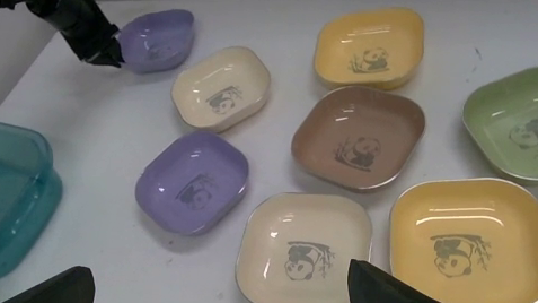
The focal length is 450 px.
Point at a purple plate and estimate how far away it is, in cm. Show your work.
Location: (192, 184)
Edges: (155, 221), (230, 146)
Size in the image = √((230 - 155)² + (221 - 146)²) = 106 px
Real size ≈ 14.2 cm
Distance from the camera = focal length × real size / size in the image = 450 × 14.2 / 106 = 60.3 cm
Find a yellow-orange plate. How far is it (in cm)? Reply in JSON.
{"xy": [470, 240], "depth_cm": 46.2}
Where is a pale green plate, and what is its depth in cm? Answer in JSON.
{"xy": [530, 121], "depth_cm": 50.5}
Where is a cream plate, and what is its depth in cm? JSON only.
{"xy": [302, 237], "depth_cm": 52.6}
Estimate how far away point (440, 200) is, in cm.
48.1
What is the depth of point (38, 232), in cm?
65.5
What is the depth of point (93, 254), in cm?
61.6
